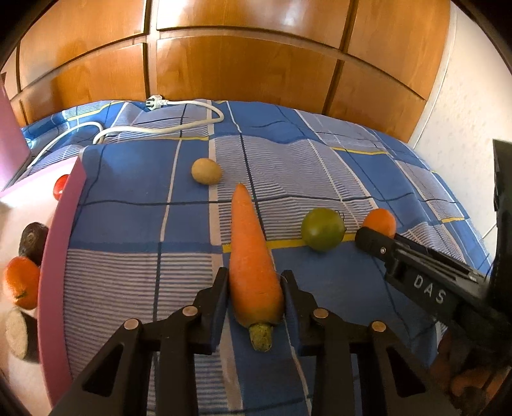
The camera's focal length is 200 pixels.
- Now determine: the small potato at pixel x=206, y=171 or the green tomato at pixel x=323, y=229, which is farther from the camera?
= small potato
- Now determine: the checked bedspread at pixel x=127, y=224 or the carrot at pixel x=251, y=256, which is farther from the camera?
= checked bedspread
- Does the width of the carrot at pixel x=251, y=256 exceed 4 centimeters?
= No.
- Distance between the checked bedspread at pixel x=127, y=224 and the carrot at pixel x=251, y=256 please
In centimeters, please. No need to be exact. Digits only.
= 10
